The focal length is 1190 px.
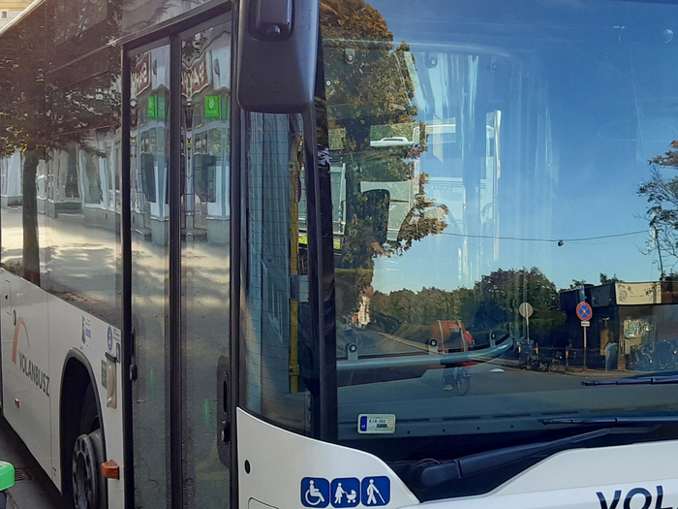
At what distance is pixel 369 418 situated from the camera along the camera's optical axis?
3243mm

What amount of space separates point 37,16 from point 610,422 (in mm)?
4713

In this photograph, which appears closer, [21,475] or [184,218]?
[184,218]

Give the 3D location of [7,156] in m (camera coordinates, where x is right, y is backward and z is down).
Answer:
(-2.22, -8.03, -0.65)

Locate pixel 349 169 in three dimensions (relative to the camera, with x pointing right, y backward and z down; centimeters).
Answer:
(3, -326, -23)

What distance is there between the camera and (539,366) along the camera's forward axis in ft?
11.2

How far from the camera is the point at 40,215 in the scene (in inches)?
274

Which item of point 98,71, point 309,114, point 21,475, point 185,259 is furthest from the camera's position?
point 21,475

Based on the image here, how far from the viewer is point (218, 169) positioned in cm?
382

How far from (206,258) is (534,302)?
114 centimetres

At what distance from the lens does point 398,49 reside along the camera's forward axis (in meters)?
3.33

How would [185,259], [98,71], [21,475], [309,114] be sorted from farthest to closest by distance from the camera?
[21,475] → [98,71] → [185,259] → [309,114]

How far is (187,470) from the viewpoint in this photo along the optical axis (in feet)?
14.1

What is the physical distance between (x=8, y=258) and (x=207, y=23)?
475 centimetres

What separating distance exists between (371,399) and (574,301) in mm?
681

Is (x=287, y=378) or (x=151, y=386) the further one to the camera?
(x=151, y=386)

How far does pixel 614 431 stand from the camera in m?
3.40

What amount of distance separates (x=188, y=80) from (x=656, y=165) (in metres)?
1.66

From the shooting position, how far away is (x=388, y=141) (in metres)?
3.30

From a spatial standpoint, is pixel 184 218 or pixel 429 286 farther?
pixel 184 218

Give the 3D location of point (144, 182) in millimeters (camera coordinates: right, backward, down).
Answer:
(-766, -4720, -283)

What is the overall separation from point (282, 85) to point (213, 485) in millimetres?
1536

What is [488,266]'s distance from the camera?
11.1ft
